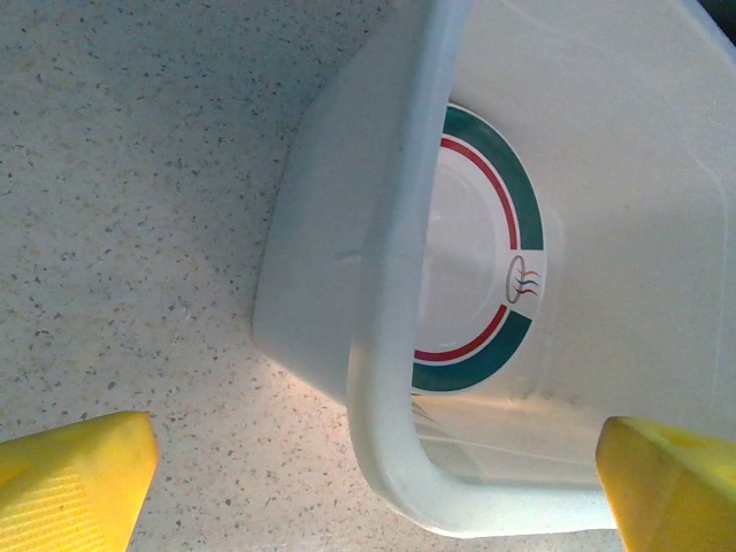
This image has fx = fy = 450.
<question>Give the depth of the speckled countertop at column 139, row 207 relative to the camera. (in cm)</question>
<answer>24.1 centimeters</answer>
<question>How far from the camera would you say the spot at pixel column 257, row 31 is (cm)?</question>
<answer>27.8 centimeters</answer>
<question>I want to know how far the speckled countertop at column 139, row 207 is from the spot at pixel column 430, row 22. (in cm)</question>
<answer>18.7 centimeters</answer>
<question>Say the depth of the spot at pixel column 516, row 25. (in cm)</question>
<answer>22.2 centimeters</answer>
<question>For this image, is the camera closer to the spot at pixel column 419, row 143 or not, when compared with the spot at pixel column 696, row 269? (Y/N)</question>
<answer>Y</answer>
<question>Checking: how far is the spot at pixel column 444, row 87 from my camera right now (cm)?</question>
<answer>12.1 centimeters</answer>
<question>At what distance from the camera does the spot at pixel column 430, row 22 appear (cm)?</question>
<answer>12.3 centimeters</answer>
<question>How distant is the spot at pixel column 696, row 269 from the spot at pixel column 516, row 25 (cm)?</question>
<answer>24.1 centimeters</answer>
